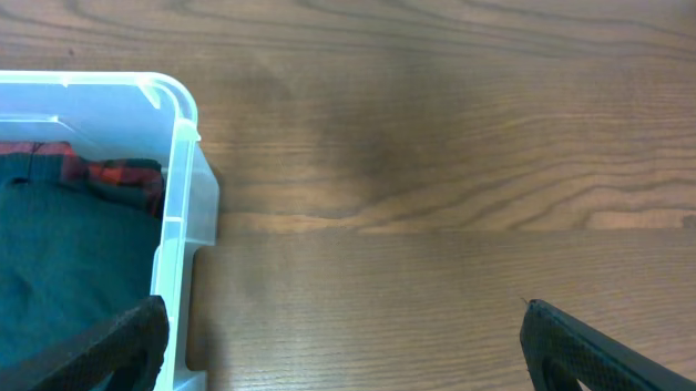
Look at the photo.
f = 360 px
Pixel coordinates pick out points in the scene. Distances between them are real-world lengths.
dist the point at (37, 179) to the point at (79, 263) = 0.070m
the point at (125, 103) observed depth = 0.225m
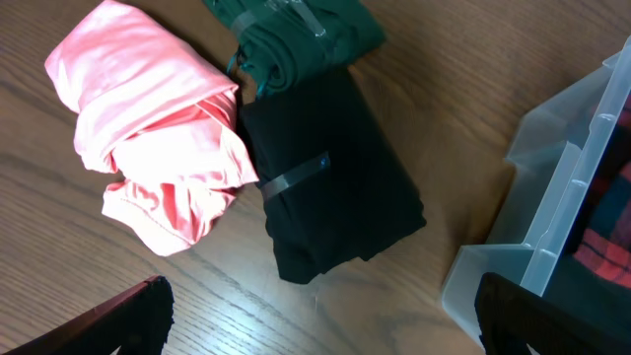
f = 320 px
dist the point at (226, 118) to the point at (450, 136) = 0.230m
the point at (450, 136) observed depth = 0.341m
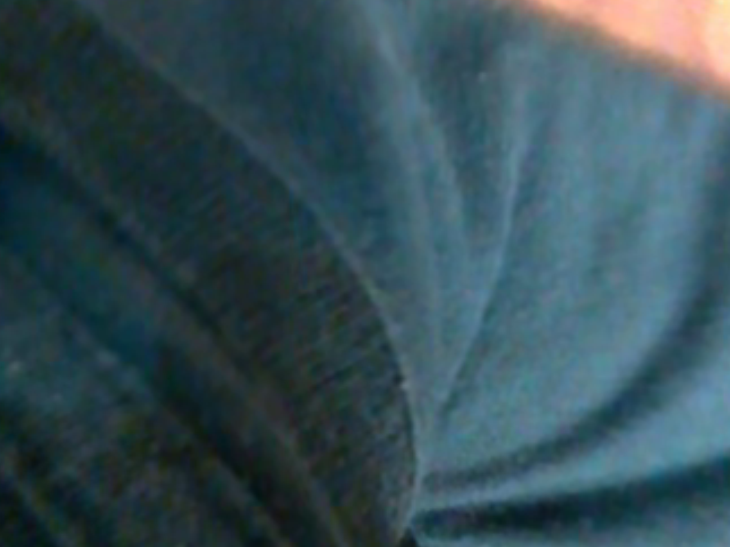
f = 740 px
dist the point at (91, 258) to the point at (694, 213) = 0.132m
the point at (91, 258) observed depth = 0.101m
